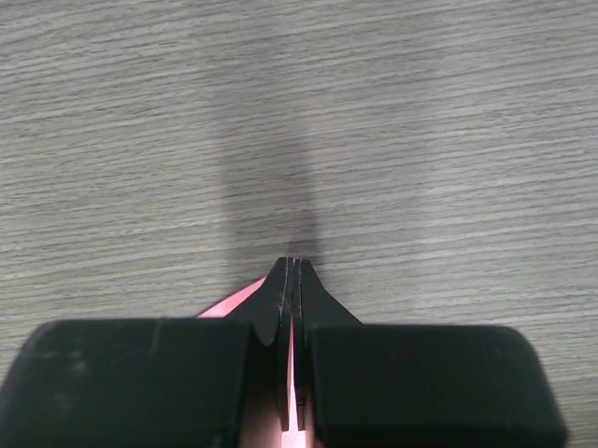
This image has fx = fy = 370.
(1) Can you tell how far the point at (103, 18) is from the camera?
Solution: Approx. 0.141 meters
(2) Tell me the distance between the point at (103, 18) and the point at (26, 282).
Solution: Approx. 0.117 meters
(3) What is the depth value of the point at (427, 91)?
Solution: Approx. 0.140 meters
